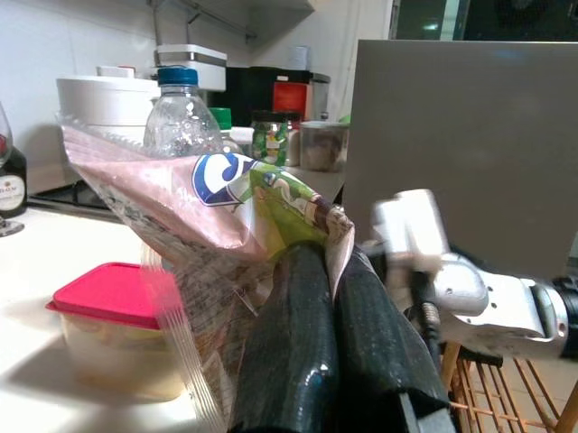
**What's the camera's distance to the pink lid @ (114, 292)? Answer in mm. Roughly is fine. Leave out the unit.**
242

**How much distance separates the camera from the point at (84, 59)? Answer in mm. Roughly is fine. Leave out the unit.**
764

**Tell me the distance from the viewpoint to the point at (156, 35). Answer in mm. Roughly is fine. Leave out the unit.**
945

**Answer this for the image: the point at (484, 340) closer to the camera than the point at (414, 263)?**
nope

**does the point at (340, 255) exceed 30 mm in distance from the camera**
yep

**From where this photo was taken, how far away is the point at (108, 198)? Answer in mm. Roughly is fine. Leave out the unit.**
118

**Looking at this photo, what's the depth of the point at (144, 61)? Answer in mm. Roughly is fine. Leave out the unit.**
918

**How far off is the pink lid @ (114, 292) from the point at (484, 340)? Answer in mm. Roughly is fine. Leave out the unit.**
259

